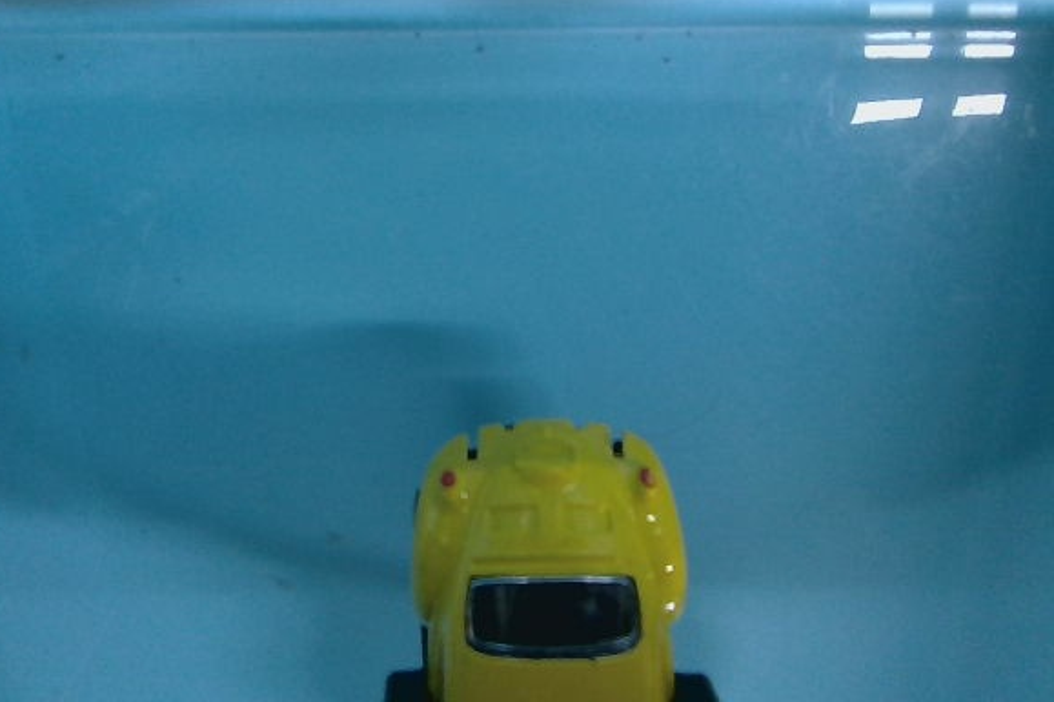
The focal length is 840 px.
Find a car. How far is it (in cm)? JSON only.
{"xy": [548, 575], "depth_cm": 12.2}
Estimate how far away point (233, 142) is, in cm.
16.8
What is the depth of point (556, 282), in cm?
17.8
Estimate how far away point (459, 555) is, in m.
0.13
